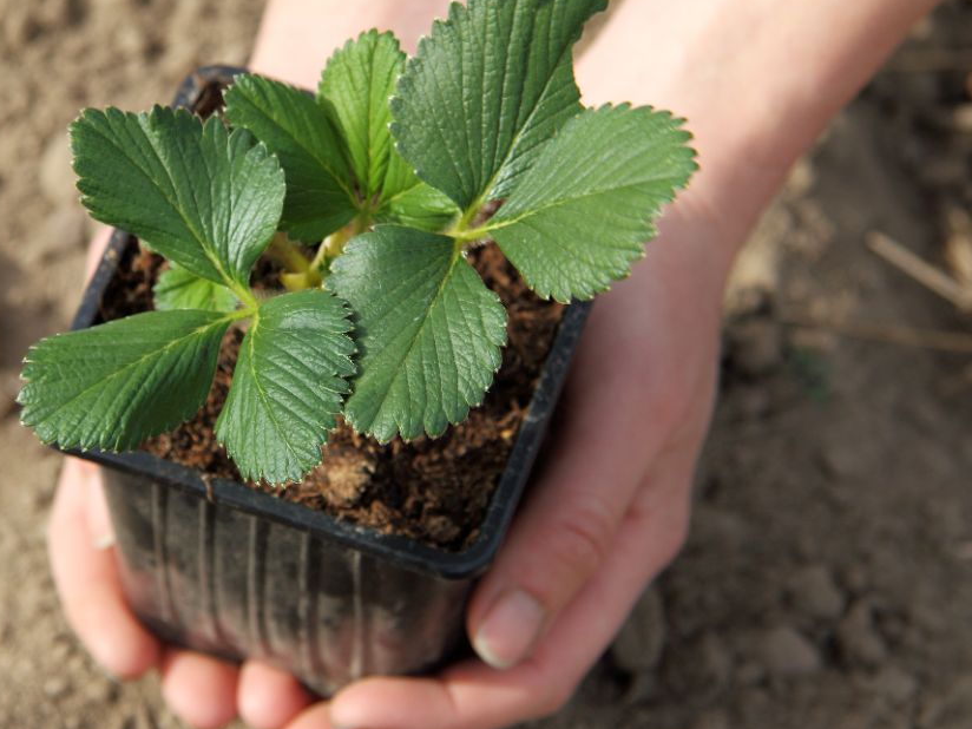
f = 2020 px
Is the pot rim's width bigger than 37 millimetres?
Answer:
Yes.
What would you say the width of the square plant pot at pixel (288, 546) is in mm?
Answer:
102 millimetres.
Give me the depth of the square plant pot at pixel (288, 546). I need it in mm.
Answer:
408 millimetres.
